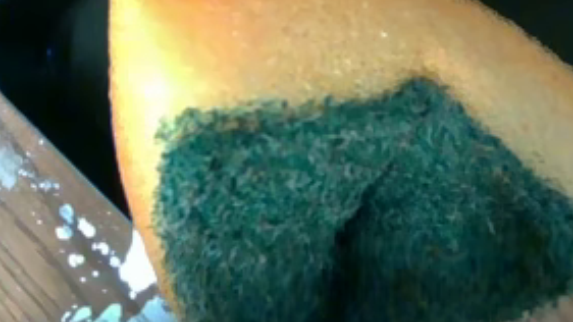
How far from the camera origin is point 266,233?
0.063 m

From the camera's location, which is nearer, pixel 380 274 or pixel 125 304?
pixel 380 274

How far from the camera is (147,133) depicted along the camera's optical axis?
0.210 feet

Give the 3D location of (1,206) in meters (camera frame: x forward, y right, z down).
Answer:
(0.271, -0.116, 0.018)

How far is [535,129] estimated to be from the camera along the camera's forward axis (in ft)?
0.225

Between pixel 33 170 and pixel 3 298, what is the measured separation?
0.055 meters

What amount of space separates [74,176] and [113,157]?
26mm

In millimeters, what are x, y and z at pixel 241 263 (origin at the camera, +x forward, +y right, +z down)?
(64, -4, 9)

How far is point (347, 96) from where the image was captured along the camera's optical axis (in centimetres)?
6.3

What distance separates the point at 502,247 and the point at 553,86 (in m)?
0.019

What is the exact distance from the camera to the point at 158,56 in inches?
2.52

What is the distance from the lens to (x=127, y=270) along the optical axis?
0.269 m

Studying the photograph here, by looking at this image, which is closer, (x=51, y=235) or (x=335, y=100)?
(x=335, y=100)

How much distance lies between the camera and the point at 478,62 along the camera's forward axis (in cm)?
6.8

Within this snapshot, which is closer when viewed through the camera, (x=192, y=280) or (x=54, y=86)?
(x=192, y=280)

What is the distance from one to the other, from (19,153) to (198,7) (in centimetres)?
22.4

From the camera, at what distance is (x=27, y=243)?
27.2cm

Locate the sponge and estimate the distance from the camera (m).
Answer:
[335, 204], 0.064 m
